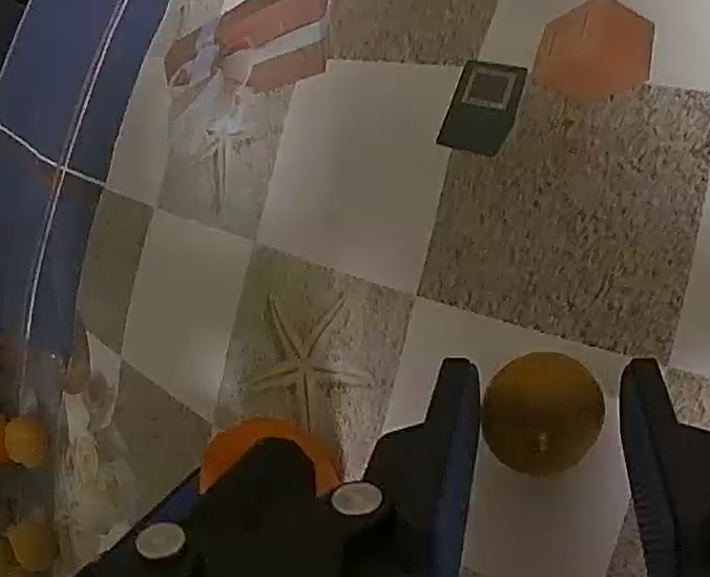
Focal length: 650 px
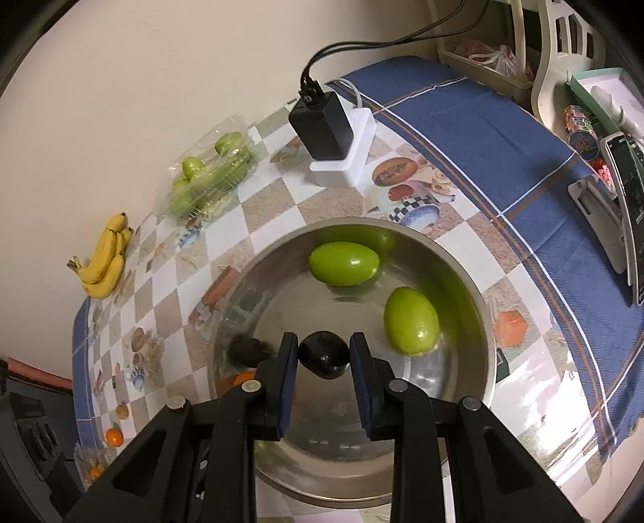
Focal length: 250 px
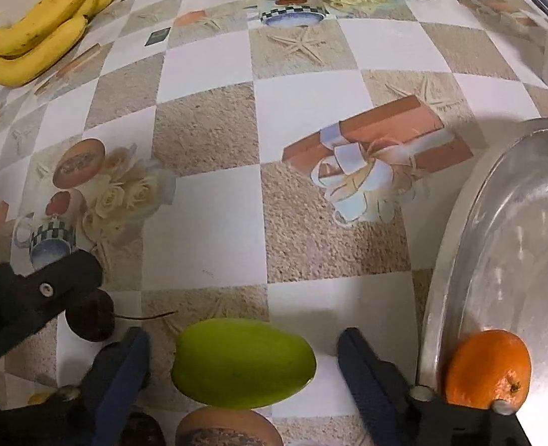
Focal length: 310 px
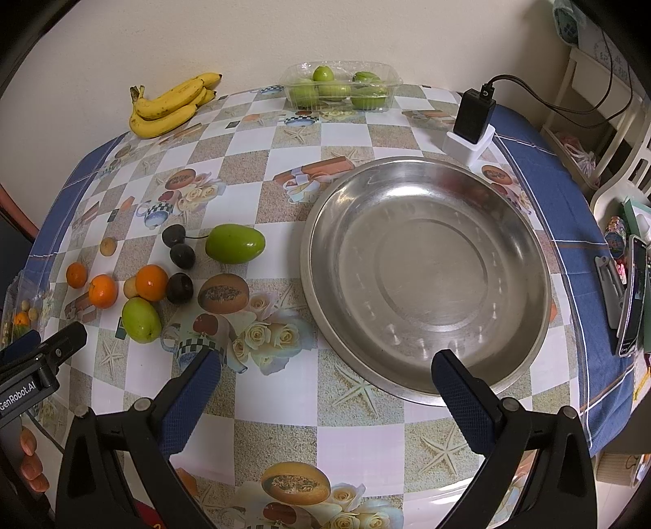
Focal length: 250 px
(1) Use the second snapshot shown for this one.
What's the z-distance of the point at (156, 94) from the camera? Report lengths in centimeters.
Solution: Around 26.9 centimeters
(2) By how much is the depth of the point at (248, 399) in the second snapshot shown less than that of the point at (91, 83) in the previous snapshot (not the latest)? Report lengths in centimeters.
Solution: 14.6 centimeters
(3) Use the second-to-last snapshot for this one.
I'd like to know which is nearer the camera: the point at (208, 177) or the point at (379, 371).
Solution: The point at (379, 371)
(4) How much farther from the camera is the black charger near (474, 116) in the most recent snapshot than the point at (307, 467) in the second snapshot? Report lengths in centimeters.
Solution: 5.2 centimeters
